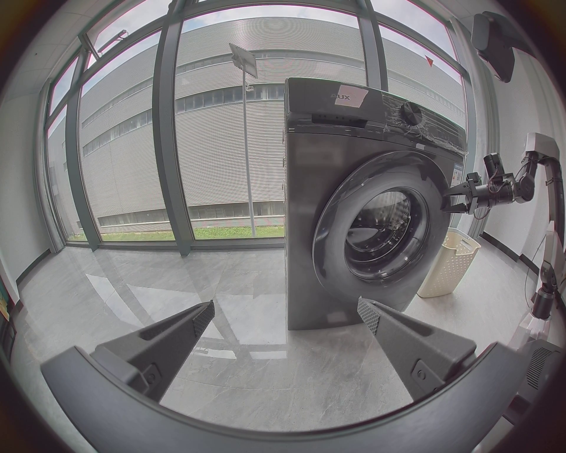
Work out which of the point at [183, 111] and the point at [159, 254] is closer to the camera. the point at [183, 111]
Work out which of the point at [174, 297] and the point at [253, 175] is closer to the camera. the point at [174, 297]
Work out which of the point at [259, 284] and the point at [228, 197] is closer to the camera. the point at [259, 284]
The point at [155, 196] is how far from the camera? around 40.5 inches
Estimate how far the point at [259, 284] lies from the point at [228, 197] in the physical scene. around 25.9 inches
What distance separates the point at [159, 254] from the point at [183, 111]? around 45.5 inches
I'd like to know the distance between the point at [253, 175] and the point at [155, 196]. around 33.5 inches
